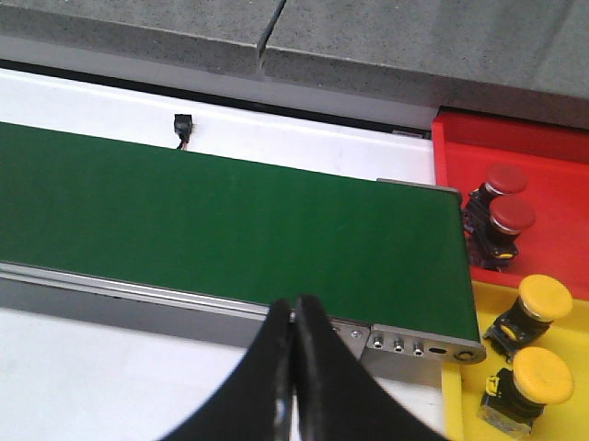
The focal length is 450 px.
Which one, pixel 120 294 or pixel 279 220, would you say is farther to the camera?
pixel 279 220

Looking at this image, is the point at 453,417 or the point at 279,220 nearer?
the point at 453,417

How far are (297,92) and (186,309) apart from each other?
0.336 m

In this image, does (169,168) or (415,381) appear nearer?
(415,381)

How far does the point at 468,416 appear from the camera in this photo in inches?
13.74

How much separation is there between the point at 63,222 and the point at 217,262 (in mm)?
128

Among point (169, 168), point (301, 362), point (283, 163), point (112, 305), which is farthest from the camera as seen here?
point (283, 163)

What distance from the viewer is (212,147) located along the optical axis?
54.0cm

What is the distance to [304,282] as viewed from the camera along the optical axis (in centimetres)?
33.8

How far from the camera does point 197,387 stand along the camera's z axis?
1.146ft

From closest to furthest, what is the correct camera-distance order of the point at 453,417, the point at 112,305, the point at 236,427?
the point at 236,427 < the point at 453,417 < the point at 112,305

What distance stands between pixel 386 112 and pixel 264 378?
0.532 metres

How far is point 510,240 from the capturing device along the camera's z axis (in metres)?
0.405

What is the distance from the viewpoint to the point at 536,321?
1.120 feet

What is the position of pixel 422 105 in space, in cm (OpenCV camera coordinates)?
(15.7, -12.6, 54.6)

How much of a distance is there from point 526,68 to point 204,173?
0.394m

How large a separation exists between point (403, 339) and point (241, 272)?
12.6 centimetres

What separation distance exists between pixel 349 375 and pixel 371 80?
1.608ft

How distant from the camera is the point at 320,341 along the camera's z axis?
89mm

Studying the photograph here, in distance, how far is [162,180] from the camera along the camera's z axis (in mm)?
397

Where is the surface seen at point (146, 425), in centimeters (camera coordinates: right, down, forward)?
(-10.4, 15.5, 32.8)

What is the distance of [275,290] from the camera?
332 millimetres

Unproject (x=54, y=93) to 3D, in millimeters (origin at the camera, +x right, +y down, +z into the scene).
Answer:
(-307, -151, 592)
